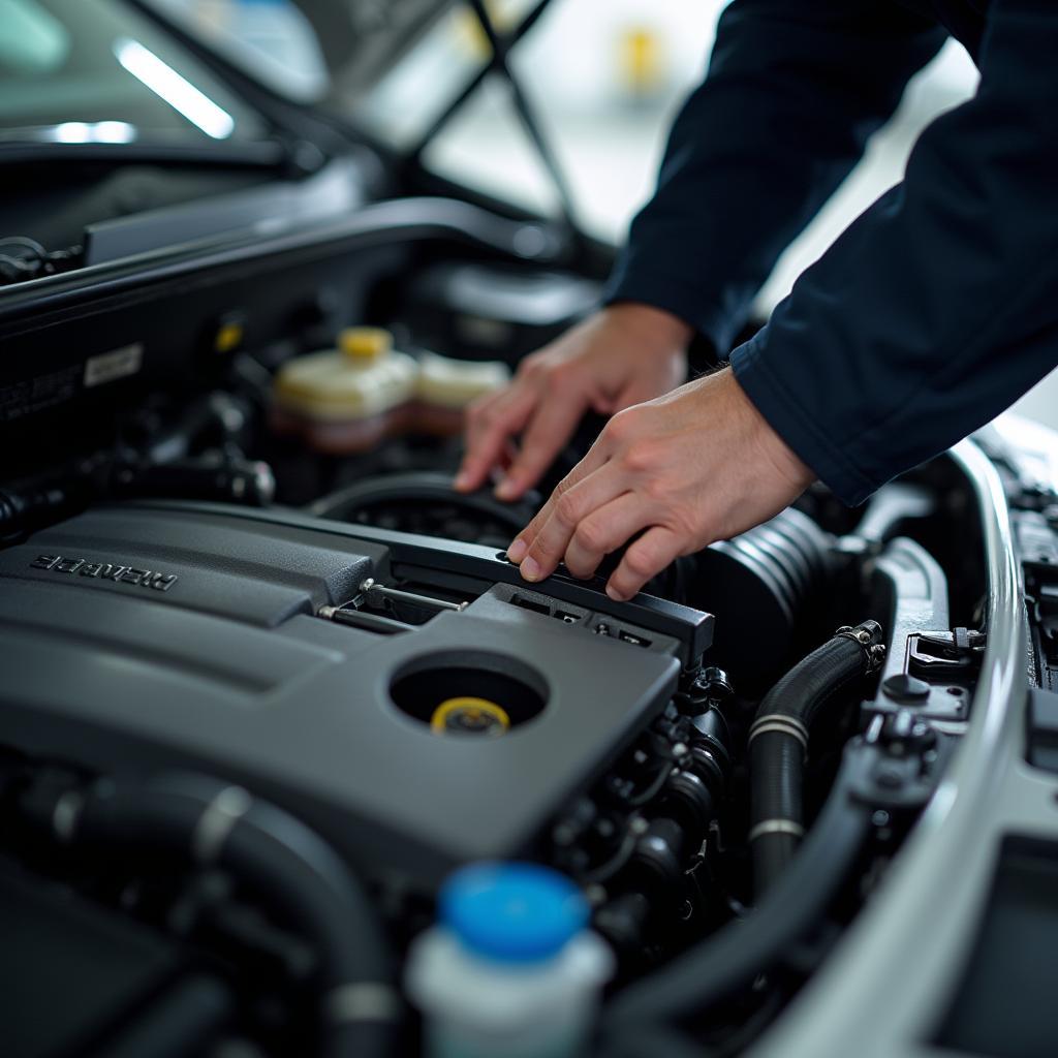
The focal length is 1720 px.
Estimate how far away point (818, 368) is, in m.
1.09
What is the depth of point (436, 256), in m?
1.95
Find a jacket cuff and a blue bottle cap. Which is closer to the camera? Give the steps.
Jacket cuff: at (797, 421), depth ≈ 109.2 cm
Blue bottle cap: at (512, 910), depth ≈ 78.3 cm
Compare the depths: 78.3 < 109.2
Closer to the camera: blue bottle cap
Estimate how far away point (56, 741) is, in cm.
96.5
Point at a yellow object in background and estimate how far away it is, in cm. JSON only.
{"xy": [376, 393], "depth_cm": 161.6}
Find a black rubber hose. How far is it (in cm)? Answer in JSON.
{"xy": [791, 744], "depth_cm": 105.8}
